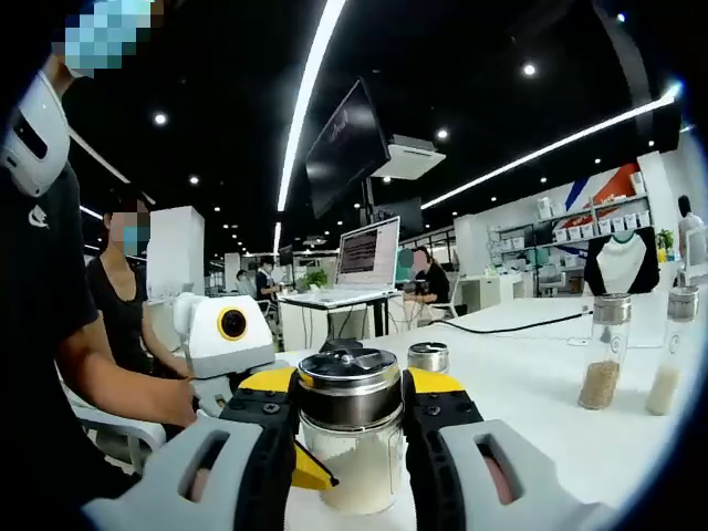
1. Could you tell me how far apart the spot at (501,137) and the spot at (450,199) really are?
The segment joining the spot at (501,137) and the spot at (450,199) has a length of 2.40 metres.
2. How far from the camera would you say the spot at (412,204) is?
From the viewpoint of this photo, the spot at (412,204) is 1.97 metres away.
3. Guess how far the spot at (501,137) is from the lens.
The distance from the camera to the spot at (501,137) is 2.72 metres.
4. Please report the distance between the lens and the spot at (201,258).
Along the camera's viewing axis, the spot at (201,258) is 4.62 metres out.
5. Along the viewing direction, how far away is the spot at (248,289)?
From where the picture was taken, the spot at (248,289) is about 3.68 metres away.
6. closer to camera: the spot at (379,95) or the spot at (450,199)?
Measured from the camera, the closer of the spot at (379,95) and the spot at (450,199) is the spot at (379,95).
